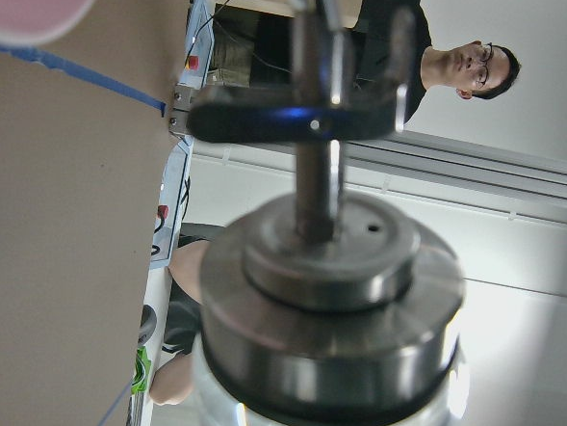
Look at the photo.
Along the viewing direction, how far away is the spot at pixel (44, 99)? Tell me briefly.
About 29.6 centimeters from the camera.
what depth is the spot at pixel (57, 377) at
Tell me briefly.
Close to 39.6 centimeters.
From this vantage point, how far off is the spot at pixel (550, 198)? Answer in a sentence.
I'd estimate 60.6 centimeters.
